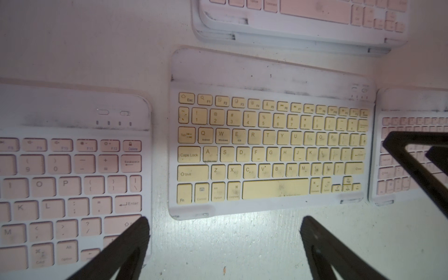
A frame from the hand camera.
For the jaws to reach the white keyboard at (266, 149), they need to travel 2 inches right, 0 inches up and 3 inches forward.
